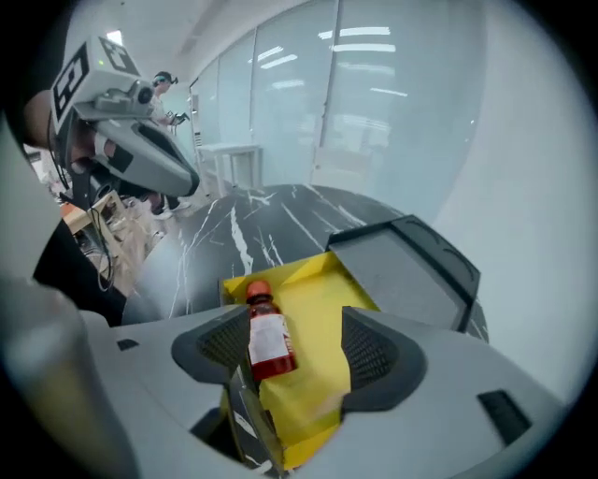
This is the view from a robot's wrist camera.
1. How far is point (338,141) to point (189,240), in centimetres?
128.6cm
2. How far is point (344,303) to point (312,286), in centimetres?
5.3cm
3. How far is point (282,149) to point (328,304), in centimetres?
167.3cm
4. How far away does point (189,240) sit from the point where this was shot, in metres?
0.253m
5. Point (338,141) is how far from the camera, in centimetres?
105.3cm
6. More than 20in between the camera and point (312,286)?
no
